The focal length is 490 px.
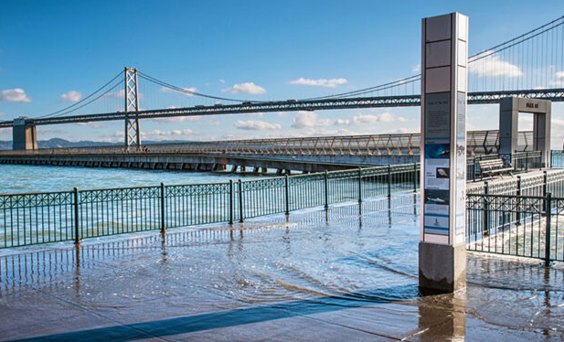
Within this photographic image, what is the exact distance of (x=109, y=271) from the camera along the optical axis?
27.2 ft

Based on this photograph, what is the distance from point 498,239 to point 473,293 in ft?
16.3

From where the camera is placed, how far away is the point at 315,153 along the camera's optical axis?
147 ft

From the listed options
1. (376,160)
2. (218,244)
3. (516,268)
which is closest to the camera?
(516,268)

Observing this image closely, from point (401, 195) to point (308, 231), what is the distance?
8368 mm

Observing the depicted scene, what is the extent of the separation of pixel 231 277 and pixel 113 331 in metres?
2.56

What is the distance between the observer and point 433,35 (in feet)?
22.3

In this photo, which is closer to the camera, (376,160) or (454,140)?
(454,140)

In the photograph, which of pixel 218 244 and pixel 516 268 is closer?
pixel 516 268

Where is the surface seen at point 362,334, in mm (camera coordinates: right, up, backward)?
(862, -1750, -5274)

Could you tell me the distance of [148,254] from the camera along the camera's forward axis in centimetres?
957

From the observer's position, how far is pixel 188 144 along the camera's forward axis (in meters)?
72.9

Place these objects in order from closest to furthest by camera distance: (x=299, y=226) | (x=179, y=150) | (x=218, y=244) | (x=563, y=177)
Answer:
(x=218, y=244) → (x=299, y=226) → (x=563, y=177) → (x=179, y=150)

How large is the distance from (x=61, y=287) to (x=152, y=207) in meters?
18.4

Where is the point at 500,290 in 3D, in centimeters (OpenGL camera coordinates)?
(304, -166, -685)

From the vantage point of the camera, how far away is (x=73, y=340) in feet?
16.9

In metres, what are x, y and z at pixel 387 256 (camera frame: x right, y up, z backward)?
(1.93, -1.57, -9.04)

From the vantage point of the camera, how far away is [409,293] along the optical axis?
6.86 metres

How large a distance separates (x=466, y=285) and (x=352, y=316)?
7.21 ft

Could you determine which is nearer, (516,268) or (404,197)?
(516,268)

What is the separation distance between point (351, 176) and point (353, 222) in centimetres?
517

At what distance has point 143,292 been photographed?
276 inches

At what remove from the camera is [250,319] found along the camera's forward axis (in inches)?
228
